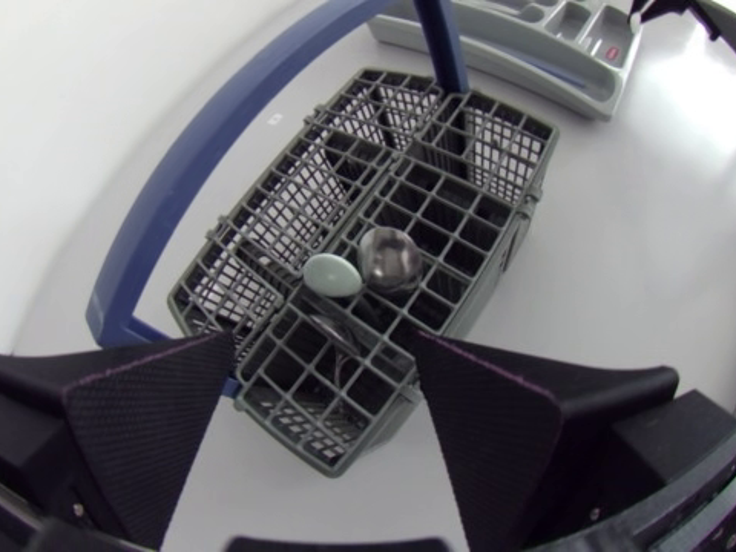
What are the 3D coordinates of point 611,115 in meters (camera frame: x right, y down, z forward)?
(0.244, -0.149, 0.253)

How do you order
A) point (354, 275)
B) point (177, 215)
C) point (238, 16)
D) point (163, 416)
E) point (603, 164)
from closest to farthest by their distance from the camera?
point (163, 416)
point (177, 215)
point (354, 275)
point (603, 164)
point (238, 16)

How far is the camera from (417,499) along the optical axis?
0.221m

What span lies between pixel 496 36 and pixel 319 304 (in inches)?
16.16

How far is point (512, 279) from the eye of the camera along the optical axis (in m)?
0.263

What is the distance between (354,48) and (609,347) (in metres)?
0.482

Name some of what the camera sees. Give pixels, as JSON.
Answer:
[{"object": "cutlery basket", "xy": [465, 154]}]

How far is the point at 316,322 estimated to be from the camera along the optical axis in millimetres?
160

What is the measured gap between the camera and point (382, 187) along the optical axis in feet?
0.591

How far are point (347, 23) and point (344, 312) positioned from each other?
11.9cm

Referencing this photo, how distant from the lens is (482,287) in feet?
0.554

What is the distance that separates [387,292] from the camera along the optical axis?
0.502 ft

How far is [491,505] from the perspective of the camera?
0.059 meters

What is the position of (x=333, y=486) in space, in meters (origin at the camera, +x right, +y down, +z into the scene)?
(-0.023, 0.168, 0.239)

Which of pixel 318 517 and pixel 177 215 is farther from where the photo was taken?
pixel 318 517

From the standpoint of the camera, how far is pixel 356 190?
0.183 meters

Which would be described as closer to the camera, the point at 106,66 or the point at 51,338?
the point at 106,66

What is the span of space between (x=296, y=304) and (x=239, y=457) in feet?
0.636
